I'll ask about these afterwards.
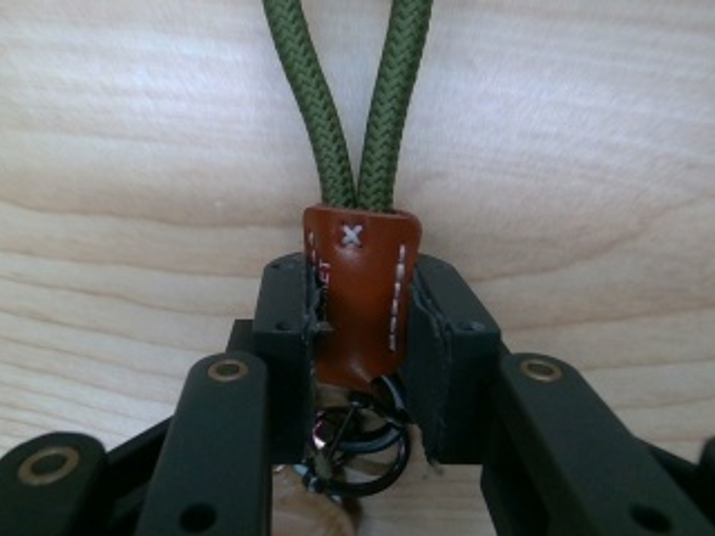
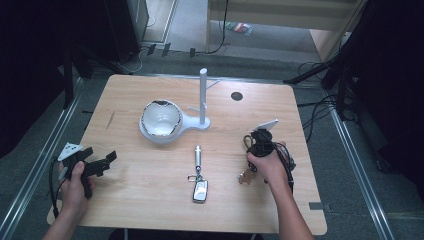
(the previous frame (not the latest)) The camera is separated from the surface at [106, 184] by 113 mm.
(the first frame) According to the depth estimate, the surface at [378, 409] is 93 mm from the camera.
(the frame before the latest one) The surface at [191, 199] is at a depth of 113 mm.
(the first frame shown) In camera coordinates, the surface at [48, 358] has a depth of 119 mm.
